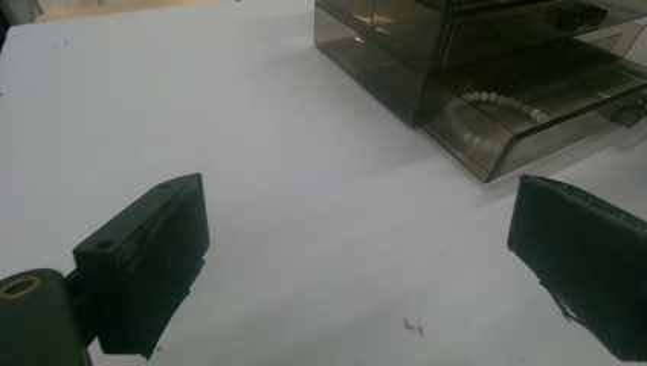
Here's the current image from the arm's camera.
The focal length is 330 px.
Operator: Could you work out the distance between the point at (x=389, y=112) and the point at (x=214, y=334)? (Unit: centimeters) Digits only.
Robot: 17.2
Operator: Could you work out the distance between the point at (x=550, y=86) and the point at (x=592, y=160)? (Unit: centimeters) Digits only.
Robot: 8.2
Operator: Could you work out the distance between the point at (x=362, y=263) and the point at (x=455, y=48)? (Unit: centimeters) Digits only.
Robot: 13.3
Operator: Who is nearer to the camera, the point at (x=214, y=334) or the point at (x=550, y=86)?
Robot: point at (x=214, y=334)
Operator: What distance separates the point at (x=592, y=160) from the camera? (Unit: centimeters) Digits only.
Robot: 19.7
Operator: distance camera the point at (x=455, y=48)
(Unit: centimeters) Digits only.
Robot: 18.6
Operator: what's the gap in depth from the point at (x=423, y=295) to the point at (x=389, y=112)
(Unit: centimeters) Digits only.
Robot: 9.5
Operator: The point at (x=362, y=263) is how far from the camera? (Unit: centimeters) Digits only.
Robot: 14.1
